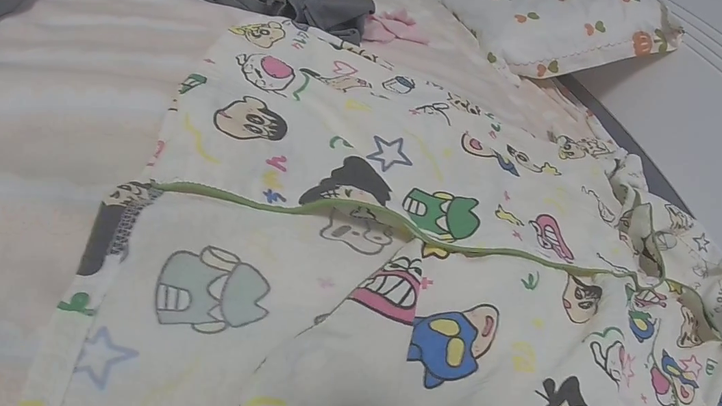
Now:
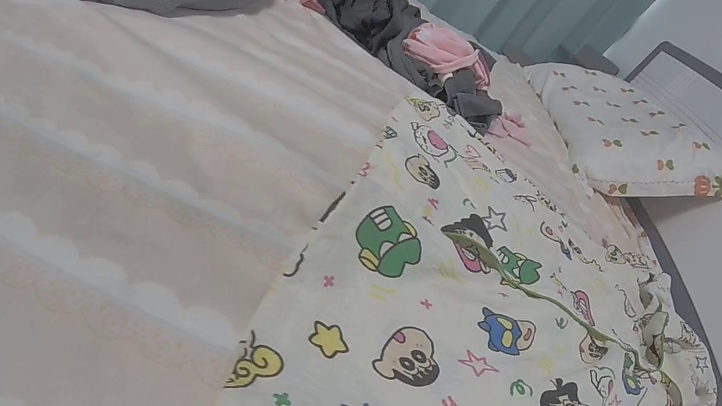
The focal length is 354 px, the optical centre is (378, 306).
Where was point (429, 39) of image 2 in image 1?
out of view
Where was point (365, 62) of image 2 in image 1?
[174, 6]
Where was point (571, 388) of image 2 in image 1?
[570, 387]
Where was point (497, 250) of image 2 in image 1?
[403, 201]
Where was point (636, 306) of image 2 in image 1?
[612, 206]
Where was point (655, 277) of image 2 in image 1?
[622, 162]
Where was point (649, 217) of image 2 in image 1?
[590, 93]
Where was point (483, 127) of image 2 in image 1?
[354, 34]
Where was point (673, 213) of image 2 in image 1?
[616, 81]
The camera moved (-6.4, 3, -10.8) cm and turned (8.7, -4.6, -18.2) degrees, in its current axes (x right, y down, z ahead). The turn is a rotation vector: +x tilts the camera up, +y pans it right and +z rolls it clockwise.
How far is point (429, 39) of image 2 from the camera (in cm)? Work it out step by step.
In image 1: out of view, so can't triangulate
Depth: about 41.0 cm
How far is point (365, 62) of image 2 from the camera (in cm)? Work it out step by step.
In image 1: (174, 6)
Lens distortion: too large to triangulate
Depth: about 41.5 cm
